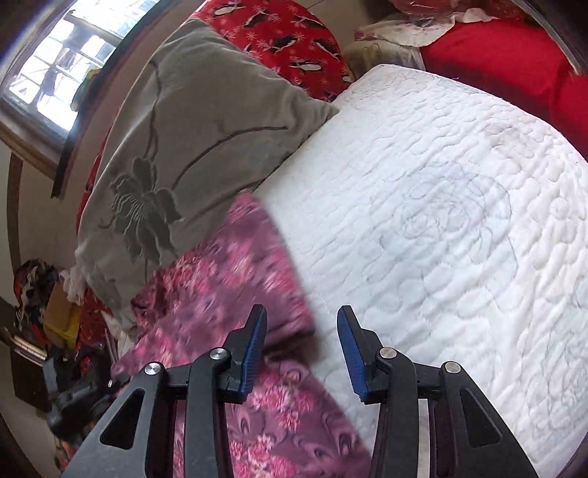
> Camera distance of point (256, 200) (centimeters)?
28.1 centimeters.
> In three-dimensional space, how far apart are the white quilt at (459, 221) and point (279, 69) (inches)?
14.5 inches.
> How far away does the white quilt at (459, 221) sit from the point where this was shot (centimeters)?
11.7 centimeters.
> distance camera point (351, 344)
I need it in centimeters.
8.8 centimeters.
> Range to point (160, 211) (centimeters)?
29.6 centimeters.
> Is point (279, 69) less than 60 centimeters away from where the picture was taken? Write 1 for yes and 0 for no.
1
